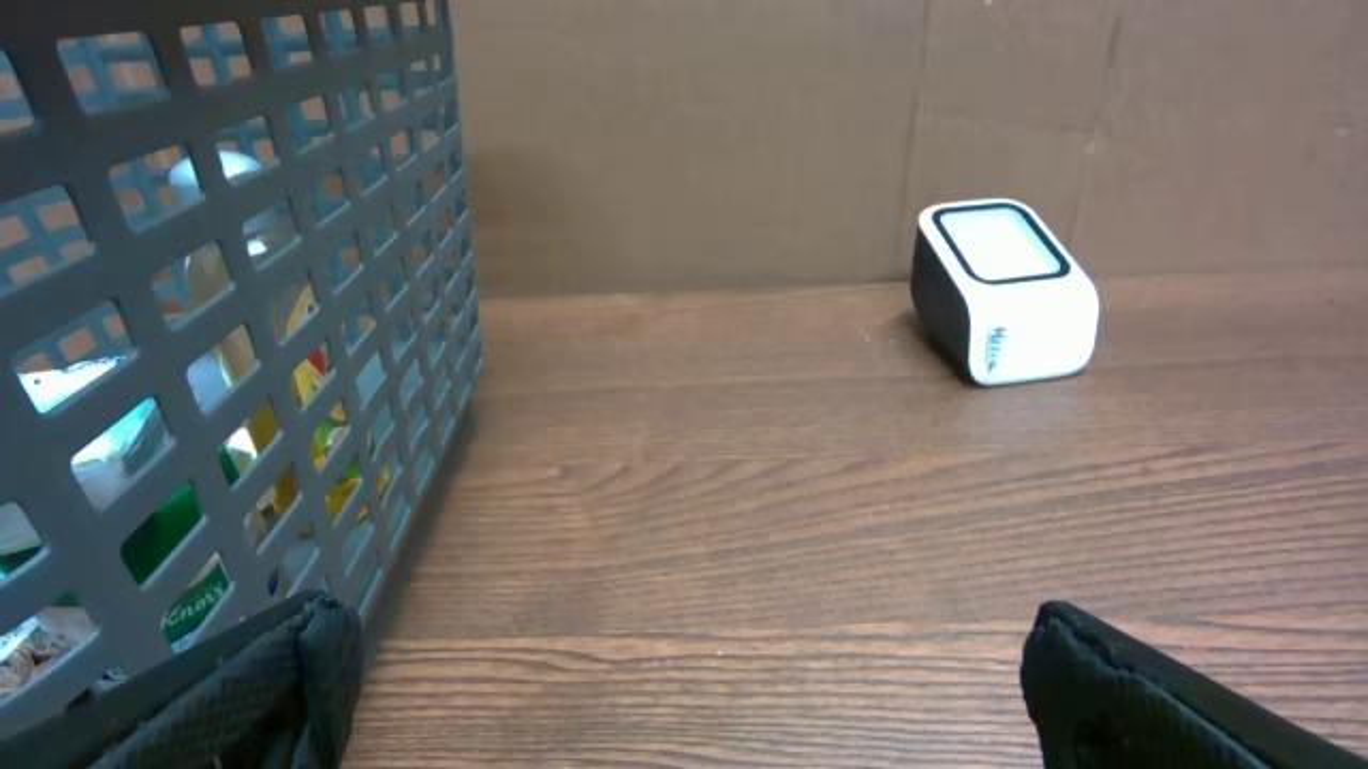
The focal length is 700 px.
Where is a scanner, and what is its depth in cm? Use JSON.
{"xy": [1001, 289], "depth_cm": 44.1}
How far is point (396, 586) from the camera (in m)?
0.330
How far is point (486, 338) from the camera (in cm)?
56.4
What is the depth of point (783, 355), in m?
0.512
